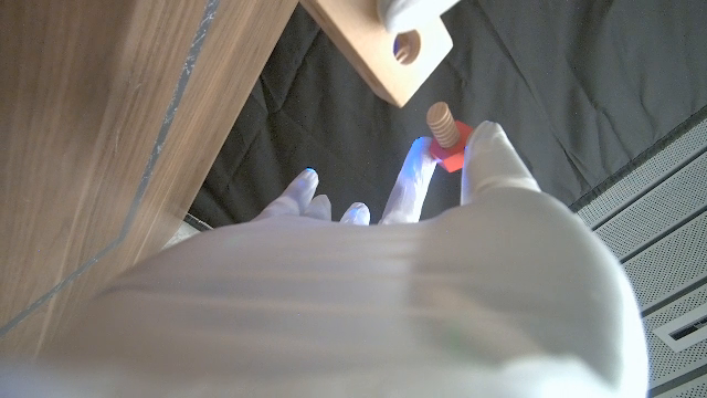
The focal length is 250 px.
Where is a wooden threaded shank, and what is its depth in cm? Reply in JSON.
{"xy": [440, 121], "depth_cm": 10.7}
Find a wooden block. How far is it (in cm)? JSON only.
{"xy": [396, 70], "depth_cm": 9.0}
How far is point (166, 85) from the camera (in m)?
0.236
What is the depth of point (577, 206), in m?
0.668
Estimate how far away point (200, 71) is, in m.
0.277
